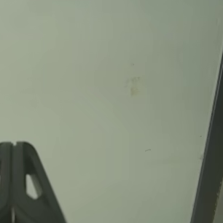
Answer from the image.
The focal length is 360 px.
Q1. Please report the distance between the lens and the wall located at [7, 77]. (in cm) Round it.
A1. About 58 cm

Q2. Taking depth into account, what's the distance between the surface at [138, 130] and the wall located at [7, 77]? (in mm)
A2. About 269 mm

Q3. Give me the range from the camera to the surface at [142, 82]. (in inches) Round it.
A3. About 26 in

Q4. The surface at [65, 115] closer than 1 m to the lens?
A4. Yes

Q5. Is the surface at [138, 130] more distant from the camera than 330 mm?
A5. Yes

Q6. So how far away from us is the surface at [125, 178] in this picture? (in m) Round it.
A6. About 0.74 m

